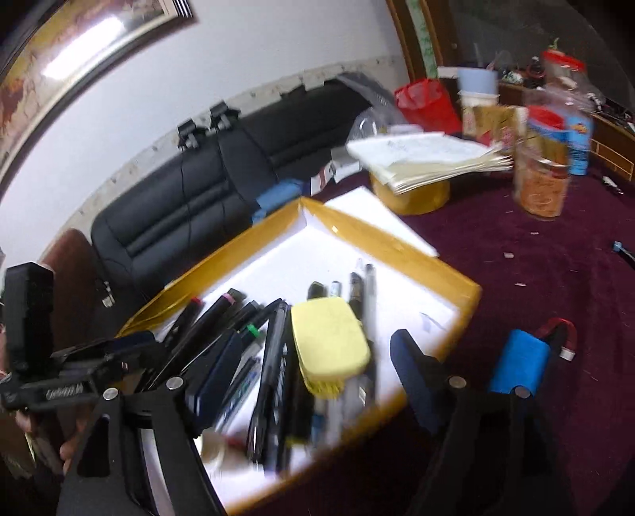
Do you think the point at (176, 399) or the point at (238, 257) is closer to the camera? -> point at (176, 399)
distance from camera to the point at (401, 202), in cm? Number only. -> 28.1
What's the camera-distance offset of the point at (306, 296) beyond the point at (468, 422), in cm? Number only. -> 18.2
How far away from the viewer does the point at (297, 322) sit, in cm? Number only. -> 17.9
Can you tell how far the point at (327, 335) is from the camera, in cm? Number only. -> 16.6
